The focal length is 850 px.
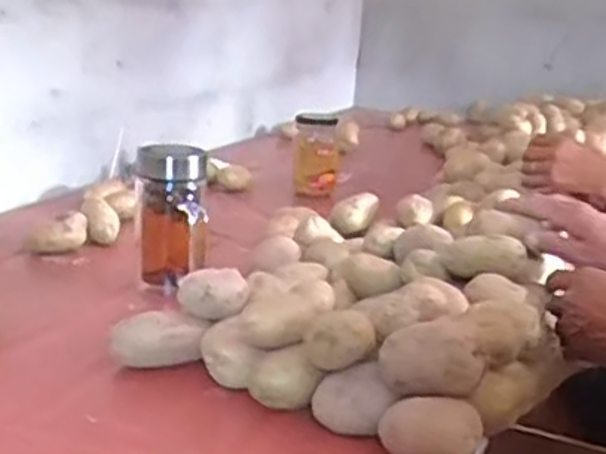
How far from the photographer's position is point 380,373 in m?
0.662

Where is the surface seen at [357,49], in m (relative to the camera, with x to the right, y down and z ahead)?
(0.154, -0.504, 2.407)

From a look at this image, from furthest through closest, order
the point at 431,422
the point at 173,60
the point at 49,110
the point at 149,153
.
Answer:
the point at 173,60 → the point at 49,110 → the point at 149,153 → the point at 431,422

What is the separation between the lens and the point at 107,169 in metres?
1.386

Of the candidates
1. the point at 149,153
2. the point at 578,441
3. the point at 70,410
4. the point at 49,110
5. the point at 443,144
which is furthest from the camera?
the point at 443,144

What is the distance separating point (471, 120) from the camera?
79.48 inches

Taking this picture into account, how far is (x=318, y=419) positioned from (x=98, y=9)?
2.892 ft

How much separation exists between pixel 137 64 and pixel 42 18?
0.215 meters

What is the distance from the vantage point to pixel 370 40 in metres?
2.343

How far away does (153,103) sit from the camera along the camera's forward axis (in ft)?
4.863

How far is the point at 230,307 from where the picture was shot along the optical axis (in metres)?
0.758

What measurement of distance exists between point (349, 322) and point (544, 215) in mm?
256

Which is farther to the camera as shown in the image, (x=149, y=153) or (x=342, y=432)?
(x=149, y=153)

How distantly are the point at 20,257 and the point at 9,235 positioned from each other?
0.123ft

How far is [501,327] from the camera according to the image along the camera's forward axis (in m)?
0.686

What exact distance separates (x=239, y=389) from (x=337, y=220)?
15.97 inches

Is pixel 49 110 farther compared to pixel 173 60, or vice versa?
pixel 173 60

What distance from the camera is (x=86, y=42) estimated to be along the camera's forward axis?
4.363 ft

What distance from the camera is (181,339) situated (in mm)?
749

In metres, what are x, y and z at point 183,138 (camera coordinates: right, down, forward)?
(-0.220, -0.163, 1.569)

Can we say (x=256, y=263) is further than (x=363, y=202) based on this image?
No

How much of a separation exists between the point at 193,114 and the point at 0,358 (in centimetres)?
86.8

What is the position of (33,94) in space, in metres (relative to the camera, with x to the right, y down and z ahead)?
(-0.397, -0.196, 1.260)
